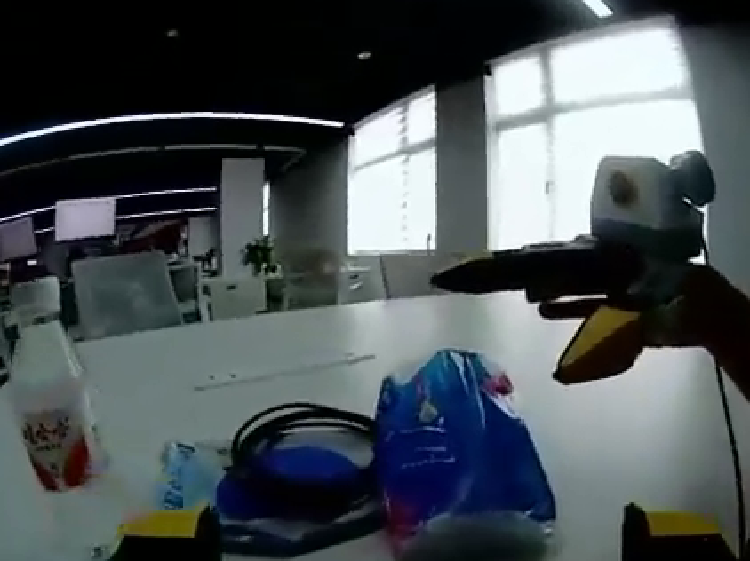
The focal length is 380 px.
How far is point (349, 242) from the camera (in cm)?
489.3
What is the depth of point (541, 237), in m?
2.74
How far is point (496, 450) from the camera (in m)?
0.21
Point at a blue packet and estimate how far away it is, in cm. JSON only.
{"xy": [462, 478], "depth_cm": 19.4}
